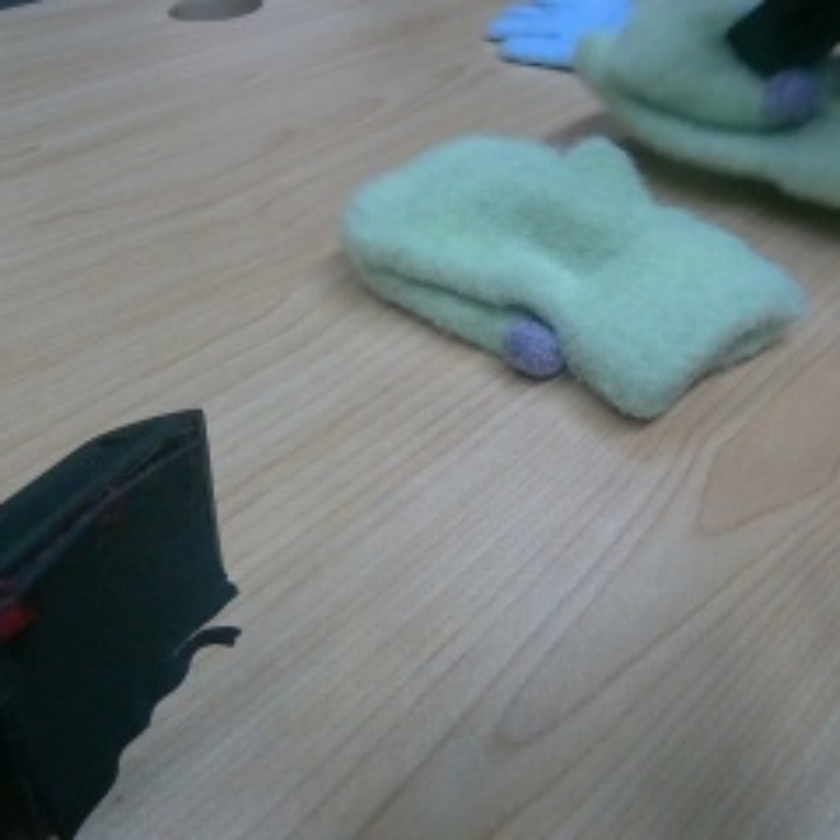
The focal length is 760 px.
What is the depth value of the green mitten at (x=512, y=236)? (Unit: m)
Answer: About 0.20 m.
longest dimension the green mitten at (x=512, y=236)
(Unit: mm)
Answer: About 109 mm.
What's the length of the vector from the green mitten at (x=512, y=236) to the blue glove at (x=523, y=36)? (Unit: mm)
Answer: Somewhere around 201 mm.
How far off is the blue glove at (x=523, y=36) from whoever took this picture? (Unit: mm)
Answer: That's 350 mm.
